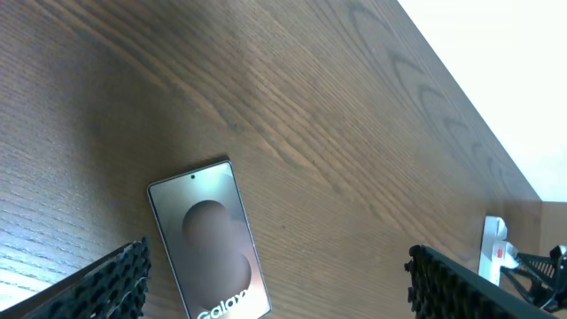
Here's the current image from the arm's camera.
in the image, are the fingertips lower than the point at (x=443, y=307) No.
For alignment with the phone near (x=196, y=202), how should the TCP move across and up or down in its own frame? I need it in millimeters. Aligning the claw with the phone near (x=196, y=202) in the end effector's frame takes 79 mm to the left and 74 mm down.
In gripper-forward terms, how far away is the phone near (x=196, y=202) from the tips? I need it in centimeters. It's 14.1 cm.
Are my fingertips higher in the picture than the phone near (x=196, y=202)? No.
